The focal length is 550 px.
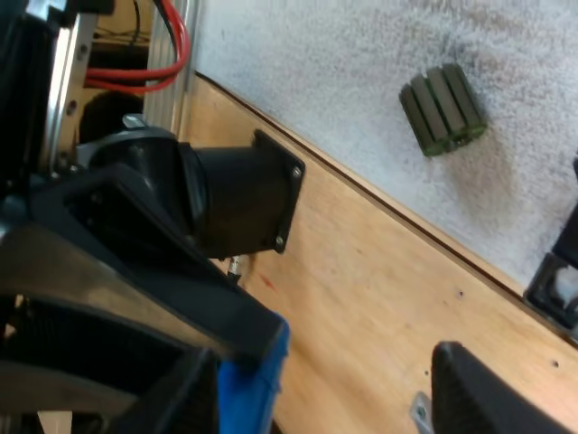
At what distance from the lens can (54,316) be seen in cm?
16.5

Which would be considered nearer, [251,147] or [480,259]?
[480,259]

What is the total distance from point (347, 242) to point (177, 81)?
0.296 m

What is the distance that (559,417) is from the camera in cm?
31.8

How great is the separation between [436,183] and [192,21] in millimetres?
347

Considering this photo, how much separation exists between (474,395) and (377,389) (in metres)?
0.358

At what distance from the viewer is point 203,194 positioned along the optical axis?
43.1 centimetres

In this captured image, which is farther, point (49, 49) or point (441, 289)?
point (441, 289)

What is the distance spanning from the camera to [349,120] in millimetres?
421

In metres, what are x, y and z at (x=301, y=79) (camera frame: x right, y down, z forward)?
(0.004, -0.123, 0.461)

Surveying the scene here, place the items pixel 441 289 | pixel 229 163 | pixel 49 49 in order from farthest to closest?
pixel 229 163
pixel 441 289
pixel 49 49

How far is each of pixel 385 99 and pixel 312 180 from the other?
0.334 ft

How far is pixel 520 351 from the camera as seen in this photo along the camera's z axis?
33.1 cm

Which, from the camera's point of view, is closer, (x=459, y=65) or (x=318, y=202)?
(x=459, y=65)

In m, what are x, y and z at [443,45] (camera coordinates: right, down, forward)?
(0.093, -0.113, 0.347)

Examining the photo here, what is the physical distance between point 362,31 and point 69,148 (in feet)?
0.940

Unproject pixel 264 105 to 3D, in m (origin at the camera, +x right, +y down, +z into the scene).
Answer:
(-0.030, -0.111, 0.506)

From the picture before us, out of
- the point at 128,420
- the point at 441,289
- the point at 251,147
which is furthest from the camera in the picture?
the point at 251,147

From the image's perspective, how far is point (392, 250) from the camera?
1.320 ft

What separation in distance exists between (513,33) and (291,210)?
237 mm

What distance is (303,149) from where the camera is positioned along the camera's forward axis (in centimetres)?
46.9

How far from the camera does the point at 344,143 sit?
0.428 meters

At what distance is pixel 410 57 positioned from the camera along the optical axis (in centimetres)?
36.9
